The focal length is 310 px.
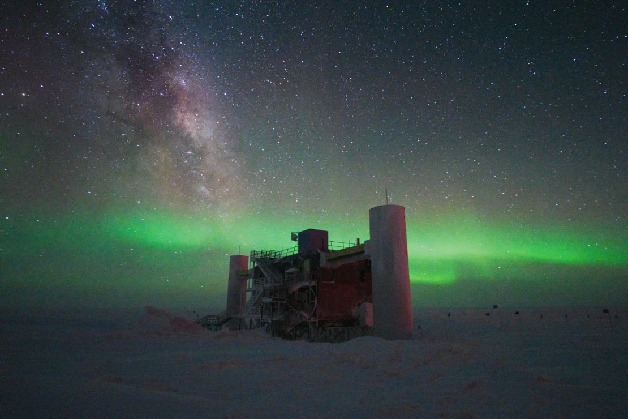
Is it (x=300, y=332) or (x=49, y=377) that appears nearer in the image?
(x=49, y=377)

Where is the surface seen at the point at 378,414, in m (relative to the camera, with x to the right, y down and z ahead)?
(1.49, 4.76, 7.23)

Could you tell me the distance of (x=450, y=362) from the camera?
531 inches

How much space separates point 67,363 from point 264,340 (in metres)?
15.0

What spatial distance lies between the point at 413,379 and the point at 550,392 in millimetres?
3834

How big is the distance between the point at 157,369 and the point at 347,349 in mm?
9321

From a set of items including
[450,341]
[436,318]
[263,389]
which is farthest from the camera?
[436,318]

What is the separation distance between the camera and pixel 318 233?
140ft

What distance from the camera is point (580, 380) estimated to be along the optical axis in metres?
10.6

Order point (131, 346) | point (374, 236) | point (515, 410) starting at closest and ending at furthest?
point (515, 410) < point (131, 346) < point (374, 236)

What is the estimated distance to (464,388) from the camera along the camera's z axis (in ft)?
30.2

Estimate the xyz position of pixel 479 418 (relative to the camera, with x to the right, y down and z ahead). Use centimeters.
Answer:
(367, 464, 689)

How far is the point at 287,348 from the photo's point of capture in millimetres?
18328

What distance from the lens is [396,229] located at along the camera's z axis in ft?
92.8

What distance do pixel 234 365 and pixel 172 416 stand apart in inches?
236

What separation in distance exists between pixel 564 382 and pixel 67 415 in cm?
1405

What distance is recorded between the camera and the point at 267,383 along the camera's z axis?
9.88 meters

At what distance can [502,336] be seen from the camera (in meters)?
27.4

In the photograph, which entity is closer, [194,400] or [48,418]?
[48,418]

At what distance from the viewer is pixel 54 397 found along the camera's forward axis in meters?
7.33

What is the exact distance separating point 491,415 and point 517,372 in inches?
210

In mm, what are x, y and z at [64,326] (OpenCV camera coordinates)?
(-20902, 9846, 26062)

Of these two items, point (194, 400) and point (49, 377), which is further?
point (49, 377)
